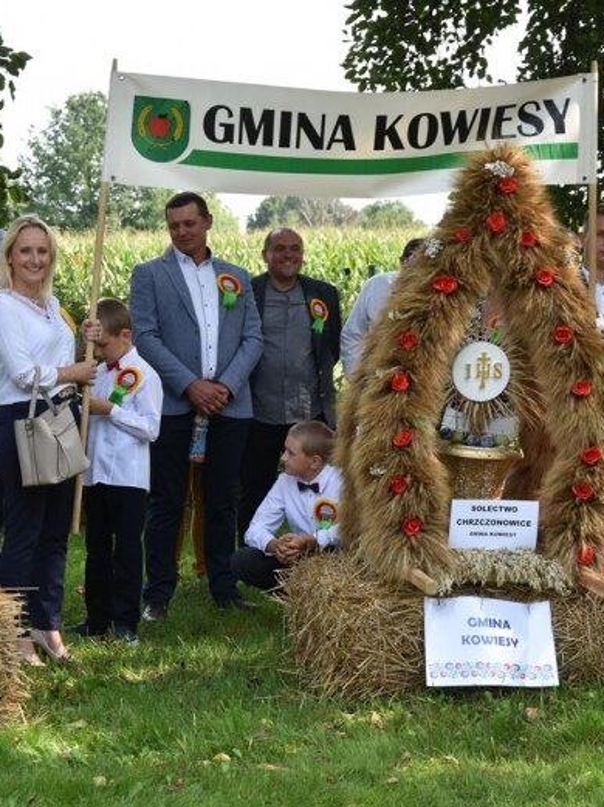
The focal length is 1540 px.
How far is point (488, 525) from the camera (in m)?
6.402
